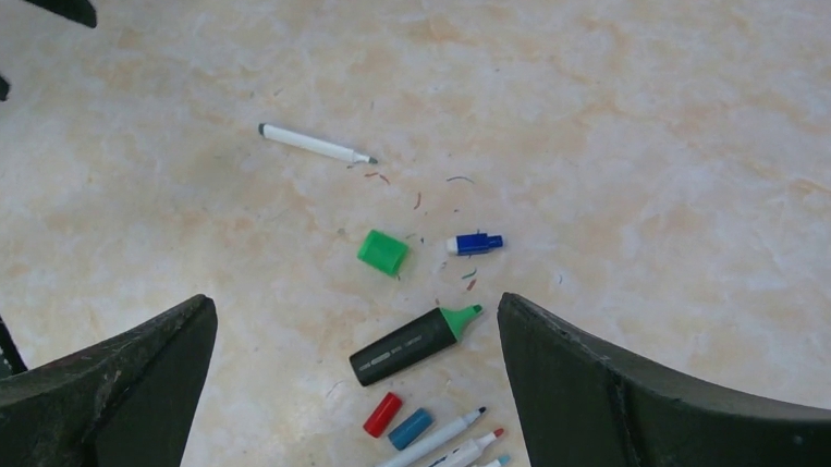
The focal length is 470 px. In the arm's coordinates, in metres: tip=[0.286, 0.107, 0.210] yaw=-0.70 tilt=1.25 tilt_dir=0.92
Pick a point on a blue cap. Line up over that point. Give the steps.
Blue cap: pixel (408, 428)
Going straight down, the gripper lands at: (399, 373)
Error right in the image ≈ 0.005 m
Error up in the image ≈ -0.036 m
Image right, in the arm's axes = (cos(yaw), sin(yaw)) = (cos(-0.70), sin(-0.70)) = (0.765, -0.644)
Image up, in the arm's axes = (-sin(yaw), cos(yaw)) = (0.644, 0.765)
Move = error right · image right + error up · image up = 0.005 · (0.765, -0.644) + (-0.036) · (0.644, 0.765) = (-0.019, -0.031) m
New position = tip + move = (0.286, 0.107) + (-0.019, -0.031) = (0.267, 0.076) m
Length of the move = √((-0.019)² + (-0.031)²) = 0.036 m
Lined up before moving (within 0.02 m)? 0.036 ≥ 0.02, so no
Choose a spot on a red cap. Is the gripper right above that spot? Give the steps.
Red cap: pixel (382, 414)
Going straight down, the gripper lands at: (399, 373)
Error right in the image ≈ -0.012 m
Error up in the image ≈ -0.027 m
Image right, in the arm's axes = (cos(yaw), sin(yaw)) = (cos(-0.70), sin(-0.70)) = (0.765, -0.644)
Image up, in the arm's axes = (-sin(yaw), cos(yaw)) = (0.644, 0.765)
Move = error right · image right + error up · image up = -0.012 · (0.765, -0.644) + (-0.027) · (0.644, 0.765) = (-0.027, -0.013) m
New position = tip + move = (0.286, 0.107) + (-0.027, -0.013) = (0.259, 0.094) m
Length of the move = √((-0.027)² + (-0.013)²) = 0.030 m
Lined up (within 0.02 m)? 0.030 ≥ 0.02, so no
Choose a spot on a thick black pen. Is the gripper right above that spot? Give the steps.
Thick black pen: pixel (414, 346)
Going straight down, the gripper lands at: (399, 373)
Error right in the image ≈ 0.011 m
Error up in the image ≈ 0.016 m
Image right, in the arm's axes = (cos(yaw), sin(yaw)) = (cos(-0.70), sin(-0.70)) = (0.765, -0.644)
Image up, in the arm's axes = (-sin(yaw), cos(yaw)) = (0.644, 0.765)
Move = error right · image right + error up · image up = 0.011 · (0.765, -0.644) + 0.016 · (0.644, 0.765) = (0.019, 0.005) m
New position = tip + move = (0.286, 0.107) + (0.019, 0.005) = (0.305, 0.112) m
Length of the move = √(0.019² + 0.005²) = 0.01965 m
Lined up (within 0.02 m)? 0.01965 < 0.02, so yes
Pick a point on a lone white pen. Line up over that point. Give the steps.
Lone white pen: pixel (316, 144)
Going straight down, the gripper lands at: (399, 373)
Error right in the image ≈ -0.066 m
Error up in the image ≈ 0.189 m
Image right, in the arm's axes = (cos(yaw), sin(yaw)) = (cos(-0.70), sin(-0.70)) = (0.765, -0.644)
Image up, in the arm's axes = (-sin(yaw), cos(yaw)) = (0.644, 0.765)
Move = error right · image right + error up · image up = -0.066 · (0.765, -0.644) + 0.189 · (0.644, 0.765) = (0.071, 0.187) m
New position = tip + move = (0.286, 0.107) + (0.071, 0.187) = (0.357, 0.294) m
Length of the move = √(0.071² + 0.187²) = 0.200 m
Lined up before moving (within 0.02 m)? 0.200 ≥ 0.02, so no
